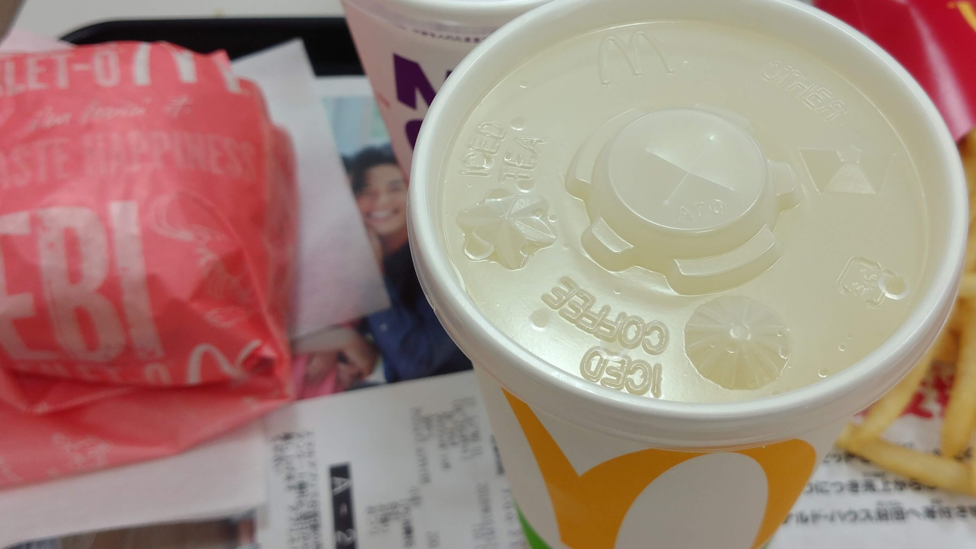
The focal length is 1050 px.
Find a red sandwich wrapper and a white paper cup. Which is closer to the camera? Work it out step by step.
Red sandwich wrapper: at (94, 257), depth ≈ 24.8 cm
White paper cup: at (642, 451), depth ≈ 17.4 cm
Compare the depths: 17.4 < 24.8
Closer: white paper cup
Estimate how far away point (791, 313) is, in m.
0.17
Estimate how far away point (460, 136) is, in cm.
19.1
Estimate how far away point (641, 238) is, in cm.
17.7
